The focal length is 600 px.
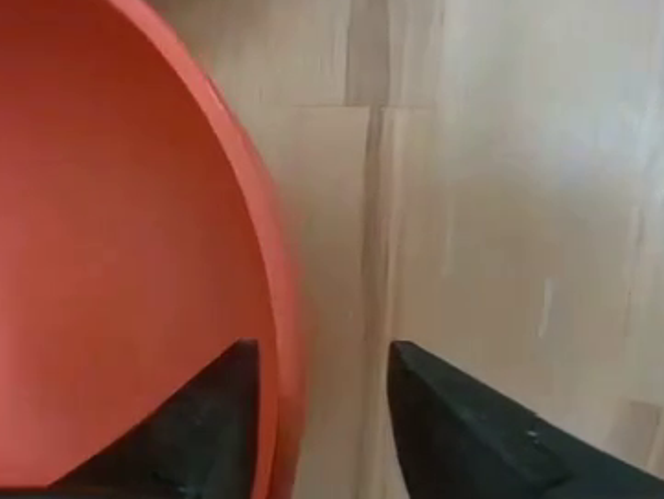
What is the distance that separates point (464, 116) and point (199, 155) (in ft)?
0.224

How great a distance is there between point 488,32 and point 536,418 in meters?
0.104

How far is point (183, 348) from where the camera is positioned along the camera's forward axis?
0.133m

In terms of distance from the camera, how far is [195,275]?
130 millimetres

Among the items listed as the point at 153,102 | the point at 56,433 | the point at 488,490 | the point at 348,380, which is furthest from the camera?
the point at 348,380

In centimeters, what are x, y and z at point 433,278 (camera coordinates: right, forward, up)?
(2.5, 15.5, -0.8)

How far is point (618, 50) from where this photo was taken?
0.473 feet

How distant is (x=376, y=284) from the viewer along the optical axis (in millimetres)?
158

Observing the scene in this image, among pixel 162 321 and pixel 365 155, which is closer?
pixel 162 321

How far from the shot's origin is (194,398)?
7.8cm

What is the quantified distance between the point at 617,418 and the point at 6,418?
0.149 m

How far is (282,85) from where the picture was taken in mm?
160

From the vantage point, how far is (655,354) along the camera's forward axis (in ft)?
0.478

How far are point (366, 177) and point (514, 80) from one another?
0.137ft

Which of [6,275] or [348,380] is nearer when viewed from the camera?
[6,275]

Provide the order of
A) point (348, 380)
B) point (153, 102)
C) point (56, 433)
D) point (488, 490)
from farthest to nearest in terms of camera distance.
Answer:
point (348, 380), point (56, 433), point (153, 102), point (488, 490)

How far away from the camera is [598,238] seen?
14.7 cm

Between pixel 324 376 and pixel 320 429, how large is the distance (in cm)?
1.5

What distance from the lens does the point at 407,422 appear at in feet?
0.304

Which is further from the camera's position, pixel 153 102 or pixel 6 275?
pixel 6 275

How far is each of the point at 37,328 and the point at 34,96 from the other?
0.186 feet

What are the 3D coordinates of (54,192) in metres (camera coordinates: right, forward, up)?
(-0.066, 0.135, 0.014)

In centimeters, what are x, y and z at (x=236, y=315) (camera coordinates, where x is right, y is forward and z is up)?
(-2.0, 12.4, -1.4)
